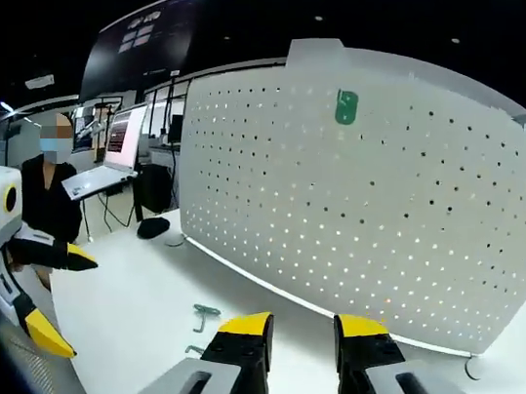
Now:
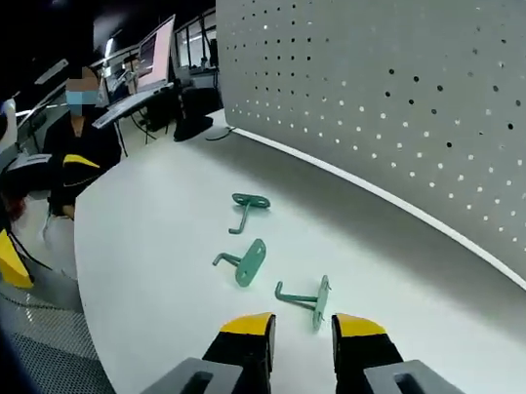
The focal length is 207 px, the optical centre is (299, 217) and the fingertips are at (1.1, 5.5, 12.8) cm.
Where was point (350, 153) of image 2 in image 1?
[296, 276]
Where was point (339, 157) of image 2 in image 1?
[284, 279]
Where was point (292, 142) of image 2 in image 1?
[238, 261]
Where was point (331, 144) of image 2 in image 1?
[278, 267]
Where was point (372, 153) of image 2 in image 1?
[321, 276]
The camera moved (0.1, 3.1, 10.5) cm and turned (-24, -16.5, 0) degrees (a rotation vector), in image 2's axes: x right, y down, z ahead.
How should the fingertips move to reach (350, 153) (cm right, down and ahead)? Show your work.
Match in image 1: (296, 276)
Lens distortion: too large to triangulate
Depth ~ 24.5 cm
Right of the camera ~ 6.4 cm
Down from the camera ~ -8.1 cm
From the fingertips = (right, down, depth) - fingertips = (6.4, -8.1, 24.5) - (1.1, 5.5, 12.8) = (5.3, -13.6, 11.7) cm
Between the fingers? no
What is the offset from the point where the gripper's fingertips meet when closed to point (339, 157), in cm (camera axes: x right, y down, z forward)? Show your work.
Match in image 1: (284, 279)
Lens distortion: too large to triangulate
Depth ~ 26.1 cm
Right of the camera ~ 5.2 cm
Down from the camera ~ -8.0 cm
From the fingertips = (right, down, depth) - fingertips = (5.2, -8.0, 26.1) - (1.1, 5.5, 12.8) = (4.1, -13.5, 13.3) cm
Between the fingers? no
